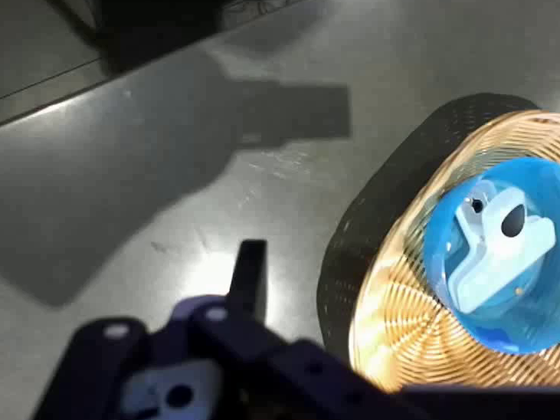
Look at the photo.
From the camera, how far is the tabletop at (x=440, y=21)?
A: 0.099 m
B: 0.191 m
C: 0.368 m
Answer: C
Looking at this photo, what's the depth of the spot at pixel (x=538, y=49)?
A: 0.586 m
B: 0.383 m
Answer: B
which one closer to camera, the spot at pixel (x=284, y=122) or the spot at pixel (x=15, y=32)?
A: the spot at pixel (x=284, y=122)
B: the spot at pixel (x=15, y=32)
Answer: A
